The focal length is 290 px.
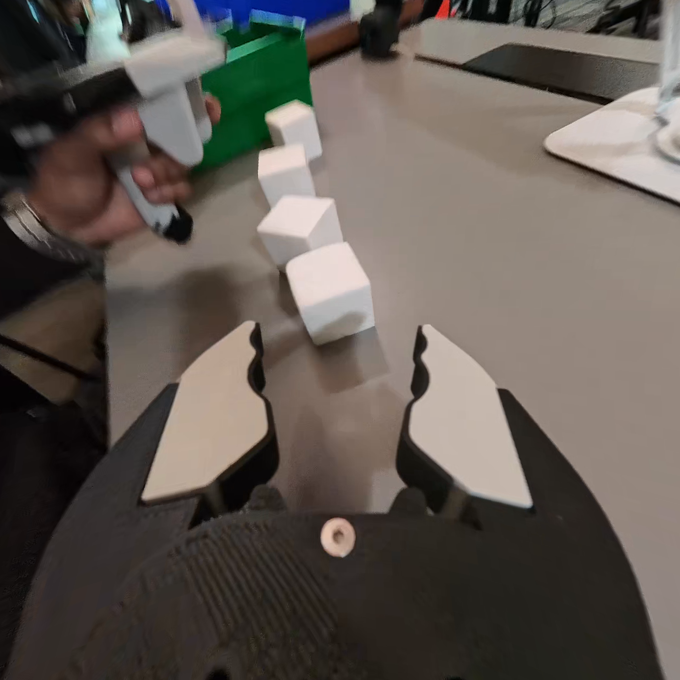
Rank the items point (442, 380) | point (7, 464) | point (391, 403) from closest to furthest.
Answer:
point (442, 380), point (391, 403), point (7, 464)

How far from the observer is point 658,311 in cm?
18.5

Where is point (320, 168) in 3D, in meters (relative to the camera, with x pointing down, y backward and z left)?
(-0.221, -0.366, 0.025)

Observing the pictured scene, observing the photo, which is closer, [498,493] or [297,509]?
[498,493]

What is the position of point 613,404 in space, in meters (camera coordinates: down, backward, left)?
(0.037, -0.161, -0.154)

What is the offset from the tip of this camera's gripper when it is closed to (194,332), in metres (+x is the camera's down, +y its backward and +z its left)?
(0.000, -0.105, 0.127)

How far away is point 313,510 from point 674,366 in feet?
0.735

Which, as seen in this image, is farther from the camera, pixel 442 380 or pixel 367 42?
pixel 367 42

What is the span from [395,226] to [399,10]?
0.538 meters

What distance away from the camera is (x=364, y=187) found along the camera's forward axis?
324 millimetres

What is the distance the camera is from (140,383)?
0.230 m

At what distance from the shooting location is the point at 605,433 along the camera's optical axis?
154 mm

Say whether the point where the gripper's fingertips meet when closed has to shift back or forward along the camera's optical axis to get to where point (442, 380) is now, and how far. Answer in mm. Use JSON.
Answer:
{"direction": "back", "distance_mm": 53}

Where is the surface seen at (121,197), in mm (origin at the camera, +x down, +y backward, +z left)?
(-116, -233, 179)

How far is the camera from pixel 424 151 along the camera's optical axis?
342 mm

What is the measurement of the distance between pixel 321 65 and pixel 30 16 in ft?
2.053

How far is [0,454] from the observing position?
22.1cm

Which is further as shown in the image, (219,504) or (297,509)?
(297,509)

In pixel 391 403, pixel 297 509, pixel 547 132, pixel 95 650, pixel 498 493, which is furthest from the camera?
pixel 547 132

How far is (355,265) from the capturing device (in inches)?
7.40

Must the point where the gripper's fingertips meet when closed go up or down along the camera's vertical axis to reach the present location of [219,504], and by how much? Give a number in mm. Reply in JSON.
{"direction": "down", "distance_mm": 44}

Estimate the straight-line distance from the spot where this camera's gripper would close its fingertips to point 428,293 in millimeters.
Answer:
112

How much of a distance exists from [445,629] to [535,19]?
230.6 centimetres

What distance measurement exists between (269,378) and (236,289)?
0.351 ft

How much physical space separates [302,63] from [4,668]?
611 millimetres

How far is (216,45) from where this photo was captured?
171 millimetres

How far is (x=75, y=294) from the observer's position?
5.076 ft
